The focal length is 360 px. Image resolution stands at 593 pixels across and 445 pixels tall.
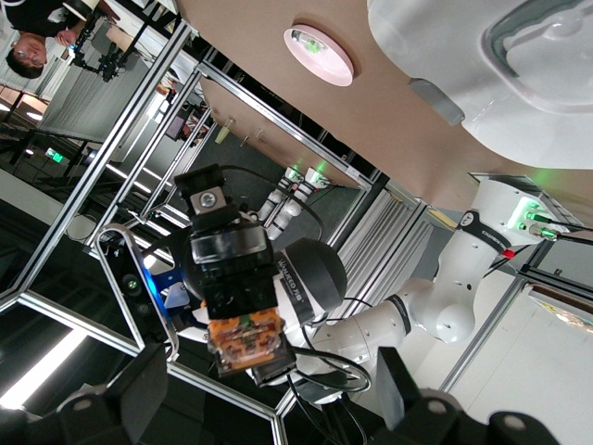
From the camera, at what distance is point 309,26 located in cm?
72.8

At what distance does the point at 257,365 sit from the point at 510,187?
2.610ft

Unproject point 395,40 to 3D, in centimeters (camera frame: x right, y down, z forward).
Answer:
(8.4, -16.0, 30.9)

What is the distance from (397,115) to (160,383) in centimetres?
86.1

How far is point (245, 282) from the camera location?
0.792 ft

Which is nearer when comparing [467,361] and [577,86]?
[577,86]

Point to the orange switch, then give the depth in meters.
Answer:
[244, 340], 0.240 meters

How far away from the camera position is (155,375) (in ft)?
0.451

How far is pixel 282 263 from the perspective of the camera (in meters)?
0.447

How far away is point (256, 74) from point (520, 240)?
101.2cm

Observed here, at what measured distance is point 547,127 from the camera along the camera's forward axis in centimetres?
29.1

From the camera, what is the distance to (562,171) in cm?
65.0

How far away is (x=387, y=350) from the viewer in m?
0.141

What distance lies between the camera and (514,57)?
0.245 m

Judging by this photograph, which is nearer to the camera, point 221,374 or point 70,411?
point 70,411

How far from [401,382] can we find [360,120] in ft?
3.414

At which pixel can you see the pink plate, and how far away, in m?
(319, 53), 0.788 m

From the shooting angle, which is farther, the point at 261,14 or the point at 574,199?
the point at 261,14

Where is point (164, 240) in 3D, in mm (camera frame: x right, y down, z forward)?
(-120, 15, 320)
